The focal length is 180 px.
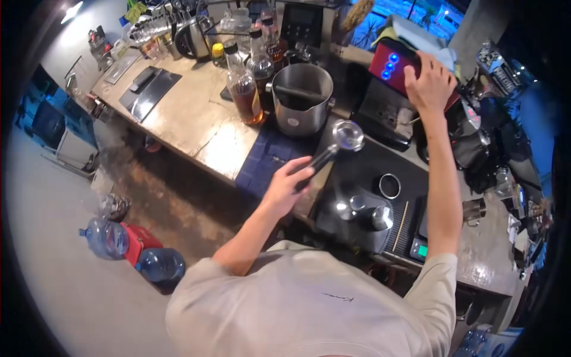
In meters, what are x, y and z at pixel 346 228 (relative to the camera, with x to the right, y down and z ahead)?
(0.148, 0.128, 0.425)

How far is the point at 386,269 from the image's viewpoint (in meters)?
1.087

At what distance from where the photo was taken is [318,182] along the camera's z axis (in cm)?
49.0

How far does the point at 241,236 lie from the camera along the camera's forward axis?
370mm

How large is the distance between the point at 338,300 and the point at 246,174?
0.386m

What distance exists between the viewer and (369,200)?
0.453 m

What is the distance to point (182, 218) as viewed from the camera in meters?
1.434

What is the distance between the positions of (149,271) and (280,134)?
1.381 m

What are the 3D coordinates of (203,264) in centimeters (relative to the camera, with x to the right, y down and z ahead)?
(-18.0, 19.0, 33.1)

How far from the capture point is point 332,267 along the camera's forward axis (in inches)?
14.02

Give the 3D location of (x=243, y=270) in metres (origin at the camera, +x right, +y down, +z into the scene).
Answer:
(-0.099, 0.213, 0.372)

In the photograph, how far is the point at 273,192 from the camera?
14.61 inches

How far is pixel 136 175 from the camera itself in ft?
5.314

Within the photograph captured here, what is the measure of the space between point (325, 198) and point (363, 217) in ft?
0.375

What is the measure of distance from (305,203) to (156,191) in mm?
1706

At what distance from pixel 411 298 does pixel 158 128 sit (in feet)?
2.963

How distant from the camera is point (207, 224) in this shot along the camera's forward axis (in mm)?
1431

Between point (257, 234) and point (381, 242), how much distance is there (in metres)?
0.320
